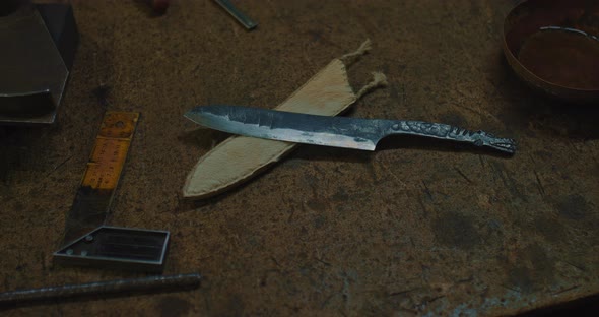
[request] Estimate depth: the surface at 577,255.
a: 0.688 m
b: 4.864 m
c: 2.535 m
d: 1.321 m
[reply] a
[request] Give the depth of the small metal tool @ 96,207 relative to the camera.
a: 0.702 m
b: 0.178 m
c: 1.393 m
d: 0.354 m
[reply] a
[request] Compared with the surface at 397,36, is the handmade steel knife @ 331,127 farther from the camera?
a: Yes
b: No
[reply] b
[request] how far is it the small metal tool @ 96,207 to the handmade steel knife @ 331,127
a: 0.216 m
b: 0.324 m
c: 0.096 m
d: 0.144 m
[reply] a
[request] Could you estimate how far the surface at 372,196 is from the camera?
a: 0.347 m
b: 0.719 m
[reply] b
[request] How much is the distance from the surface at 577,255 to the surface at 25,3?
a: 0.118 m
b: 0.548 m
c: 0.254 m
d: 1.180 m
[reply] b
